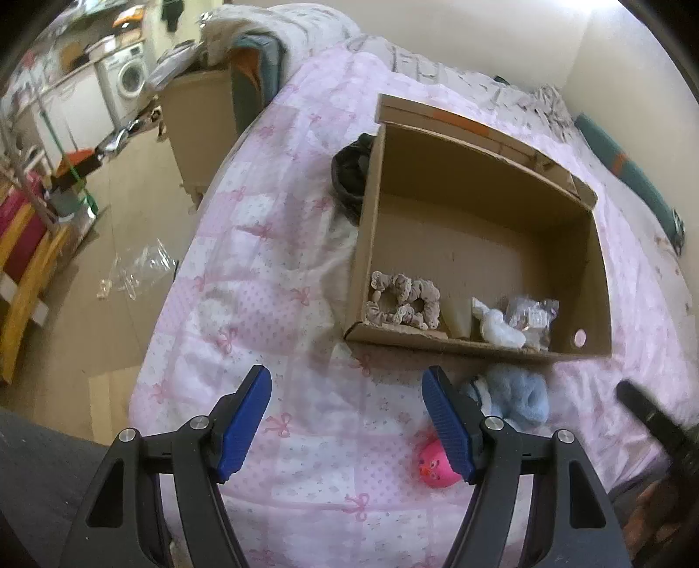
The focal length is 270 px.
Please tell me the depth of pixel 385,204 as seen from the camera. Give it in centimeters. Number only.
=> 30.0
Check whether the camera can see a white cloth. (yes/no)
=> yes
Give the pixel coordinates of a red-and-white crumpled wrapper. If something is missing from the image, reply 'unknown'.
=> unknown
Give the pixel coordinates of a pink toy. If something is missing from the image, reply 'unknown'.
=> 435,465
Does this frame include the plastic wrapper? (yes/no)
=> yes
